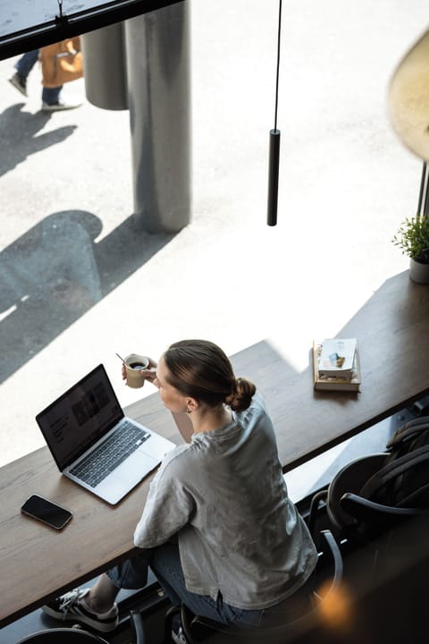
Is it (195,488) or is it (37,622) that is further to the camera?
(37,622)

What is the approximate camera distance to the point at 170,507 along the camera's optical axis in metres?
2.17

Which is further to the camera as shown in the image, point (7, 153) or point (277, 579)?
point (7, 153)

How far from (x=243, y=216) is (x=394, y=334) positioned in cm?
134

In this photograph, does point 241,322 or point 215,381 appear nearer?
point 215,381

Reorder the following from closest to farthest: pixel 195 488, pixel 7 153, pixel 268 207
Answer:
pixel 195 488 → pixel 268 207 → pixel 7 153

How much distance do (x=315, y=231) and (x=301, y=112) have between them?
0.63 m

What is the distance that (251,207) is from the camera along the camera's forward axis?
416 centimetres

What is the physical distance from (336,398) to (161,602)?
0.99 metres

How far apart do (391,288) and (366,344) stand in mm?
387

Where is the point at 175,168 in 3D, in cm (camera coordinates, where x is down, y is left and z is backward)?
(-77, 19, -402)

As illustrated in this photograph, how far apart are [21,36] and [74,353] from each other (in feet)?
6.77

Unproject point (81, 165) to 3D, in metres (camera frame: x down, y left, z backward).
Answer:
(-0.72, 0.61, -3.68)

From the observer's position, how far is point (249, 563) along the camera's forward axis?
2.15 m

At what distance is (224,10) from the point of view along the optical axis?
3.52 metres

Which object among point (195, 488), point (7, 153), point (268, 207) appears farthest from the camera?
point (7, 153)

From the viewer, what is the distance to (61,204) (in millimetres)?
3713

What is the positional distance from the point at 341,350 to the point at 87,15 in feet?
4.89

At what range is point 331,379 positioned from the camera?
9.24 feet

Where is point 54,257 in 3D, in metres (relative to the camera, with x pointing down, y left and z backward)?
(-0.31, 0.75, -3.78)

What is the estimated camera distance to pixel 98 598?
2748 mm

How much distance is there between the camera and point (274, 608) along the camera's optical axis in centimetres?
220

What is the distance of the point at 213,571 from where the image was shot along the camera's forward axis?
2229 mm
